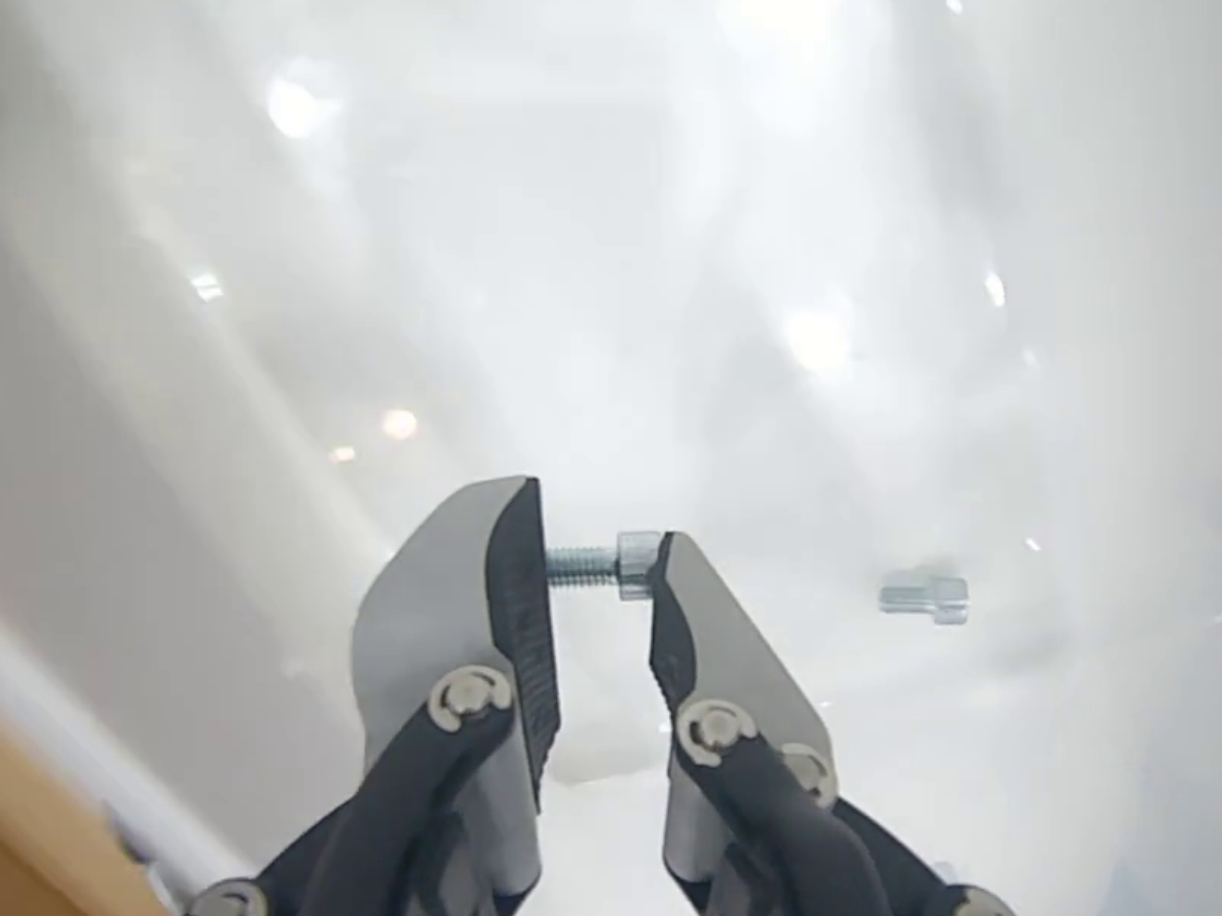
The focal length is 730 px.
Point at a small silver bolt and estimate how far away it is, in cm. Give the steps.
Pixel: (910, 591)
Edge pixels: (880, 593), (967, 603)
Span in the image = √((967 - 880)² + (603 - 593)²) = 88 px
Actual span ≈ 2.2 cm
Distance = focal length × actual span / span in the image = 730 × 2.2 / 88 = 18.3 cm
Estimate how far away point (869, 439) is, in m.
0.171
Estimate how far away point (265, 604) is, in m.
0.207
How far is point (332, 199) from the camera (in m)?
0.156
